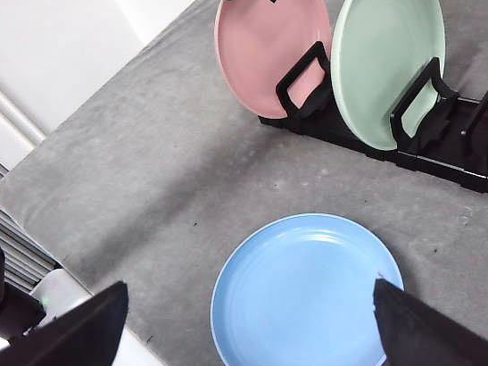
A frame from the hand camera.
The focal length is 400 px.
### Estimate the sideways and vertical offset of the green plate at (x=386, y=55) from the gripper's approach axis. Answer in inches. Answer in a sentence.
It's 6.2 in to the right and 2.2 in up.

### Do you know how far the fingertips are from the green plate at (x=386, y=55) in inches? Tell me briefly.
approx 16.7 in

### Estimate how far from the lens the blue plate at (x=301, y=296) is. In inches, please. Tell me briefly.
Approximately 16.9 in.

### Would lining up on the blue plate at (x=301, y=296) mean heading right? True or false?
true

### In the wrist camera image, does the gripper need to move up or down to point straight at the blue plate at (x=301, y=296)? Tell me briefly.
Should be down.

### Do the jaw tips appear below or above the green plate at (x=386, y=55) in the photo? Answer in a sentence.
The jaw tips appear below the green plate at (x=386, y=55) in the photo.

